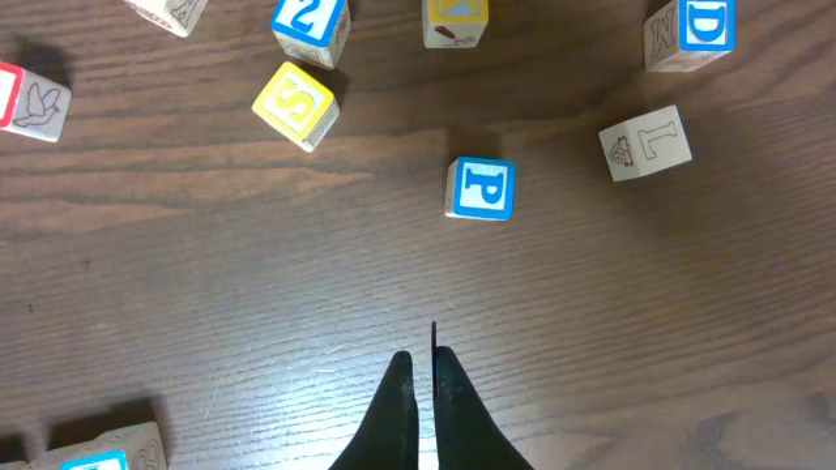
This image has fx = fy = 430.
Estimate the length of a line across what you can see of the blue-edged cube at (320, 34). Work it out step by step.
True size: about 3.8 cm
Edges: (276, 34), (348, 34)
Size in the image = 348 - 276 = 72 px
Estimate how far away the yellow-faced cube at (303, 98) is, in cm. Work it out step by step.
True size: about 3.0 cm
Edges: (280, 130), (317, 81)
Size in the image = sqrt((317 - 280)^2 + (130 - 81)^2) = 61 px
Depth = focal length * true size / size in the image = 430 * 3.0 / 61 = 21.1 cm
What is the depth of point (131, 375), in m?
0.23
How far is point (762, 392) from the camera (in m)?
0.26
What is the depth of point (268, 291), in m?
0.23
